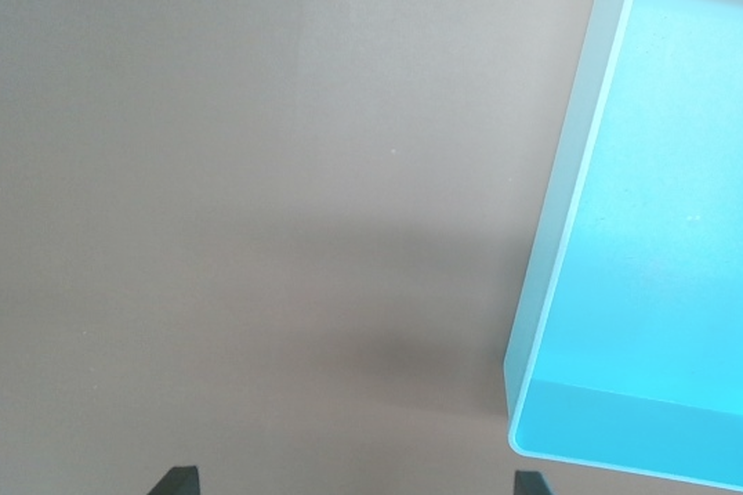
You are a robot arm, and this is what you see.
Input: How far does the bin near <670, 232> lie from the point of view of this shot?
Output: 40 cm
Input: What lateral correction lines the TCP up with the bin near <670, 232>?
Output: Right: 22 cm
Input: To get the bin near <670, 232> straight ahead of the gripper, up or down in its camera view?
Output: Up
